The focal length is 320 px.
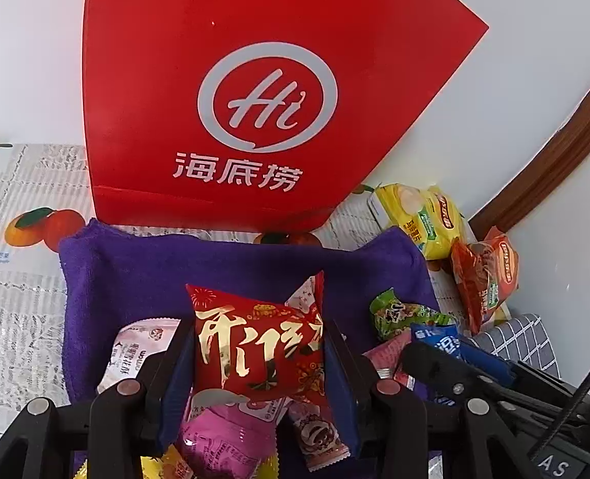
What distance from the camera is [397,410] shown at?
6.8 cm

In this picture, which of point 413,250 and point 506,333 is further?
point 506,333

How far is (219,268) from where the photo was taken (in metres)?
0.245

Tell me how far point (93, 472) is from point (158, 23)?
0.171 m

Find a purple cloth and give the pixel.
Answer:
(140,270)

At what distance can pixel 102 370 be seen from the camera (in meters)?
0.158

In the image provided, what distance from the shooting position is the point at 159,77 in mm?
142

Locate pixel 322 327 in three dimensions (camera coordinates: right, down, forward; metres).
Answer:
(0.010, 0.032, 0.112)

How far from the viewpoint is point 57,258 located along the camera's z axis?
206 mm

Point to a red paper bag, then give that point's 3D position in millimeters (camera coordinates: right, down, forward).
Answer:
[241,61], at (-25, -94, 145)

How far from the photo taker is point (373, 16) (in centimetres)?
13.2

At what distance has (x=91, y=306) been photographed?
17.3 cm

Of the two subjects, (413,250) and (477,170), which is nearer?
(413,250)

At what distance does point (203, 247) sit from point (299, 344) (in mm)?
153

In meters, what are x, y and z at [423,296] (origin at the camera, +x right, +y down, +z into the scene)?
(0.142, 0.061, 0.318)

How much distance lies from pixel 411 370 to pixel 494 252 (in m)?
0.343

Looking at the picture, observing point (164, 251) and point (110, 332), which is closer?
point (110, 332)

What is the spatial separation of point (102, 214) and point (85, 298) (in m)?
0.093

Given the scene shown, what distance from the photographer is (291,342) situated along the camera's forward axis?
0.348ft
